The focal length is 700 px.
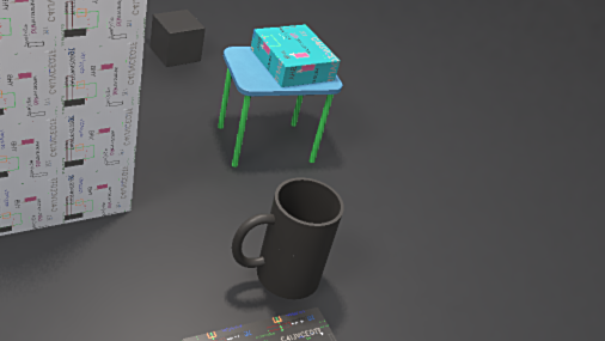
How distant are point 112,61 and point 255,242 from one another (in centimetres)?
25.8

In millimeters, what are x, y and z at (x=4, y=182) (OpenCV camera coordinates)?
(-288, 12, 649)

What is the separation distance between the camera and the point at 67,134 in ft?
2.131

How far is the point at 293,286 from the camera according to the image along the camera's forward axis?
702mm

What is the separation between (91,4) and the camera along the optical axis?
1.883 ft

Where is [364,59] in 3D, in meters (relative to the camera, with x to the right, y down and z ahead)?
(0.097, -0.177, 1.124)

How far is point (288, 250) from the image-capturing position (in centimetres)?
67.3

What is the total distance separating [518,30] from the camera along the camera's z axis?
4.312ft

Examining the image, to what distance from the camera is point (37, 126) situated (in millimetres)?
627

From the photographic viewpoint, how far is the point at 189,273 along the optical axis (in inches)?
27.96

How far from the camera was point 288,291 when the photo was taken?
70.7cm

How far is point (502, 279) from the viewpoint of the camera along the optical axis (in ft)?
2.639

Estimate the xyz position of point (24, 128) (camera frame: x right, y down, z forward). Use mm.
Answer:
(-257, -38, 621)

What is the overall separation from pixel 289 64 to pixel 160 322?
31.5cm
